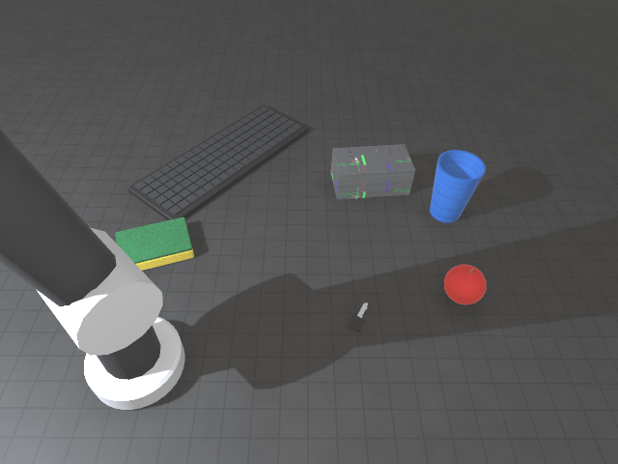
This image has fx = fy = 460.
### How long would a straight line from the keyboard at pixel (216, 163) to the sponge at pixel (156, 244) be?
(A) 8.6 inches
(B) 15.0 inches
(A)

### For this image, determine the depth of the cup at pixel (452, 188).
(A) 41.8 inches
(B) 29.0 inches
(B)

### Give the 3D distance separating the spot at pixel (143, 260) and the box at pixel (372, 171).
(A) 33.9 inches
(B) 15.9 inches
(B)

